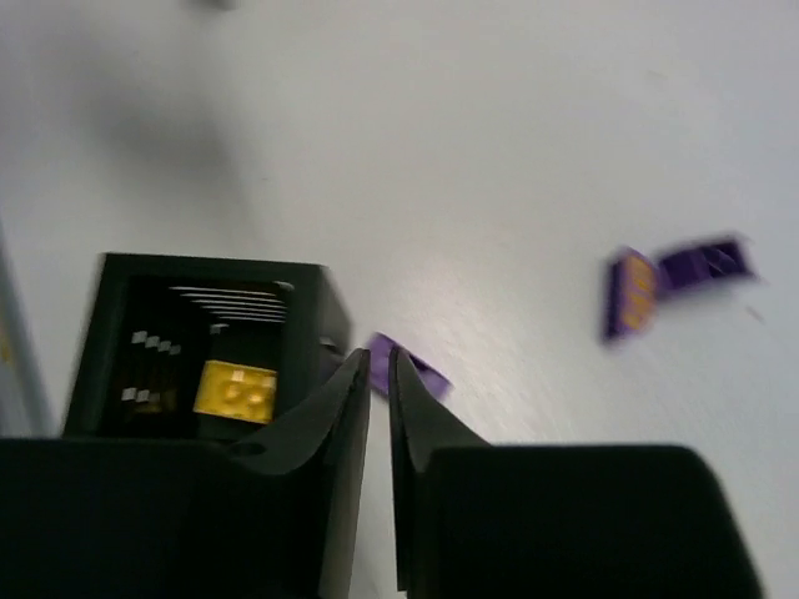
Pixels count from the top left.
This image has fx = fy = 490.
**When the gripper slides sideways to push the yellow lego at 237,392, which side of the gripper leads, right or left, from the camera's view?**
Left.

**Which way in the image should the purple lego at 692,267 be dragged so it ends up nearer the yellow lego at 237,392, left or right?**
Left.

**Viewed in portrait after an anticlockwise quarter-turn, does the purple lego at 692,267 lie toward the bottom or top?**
Top.

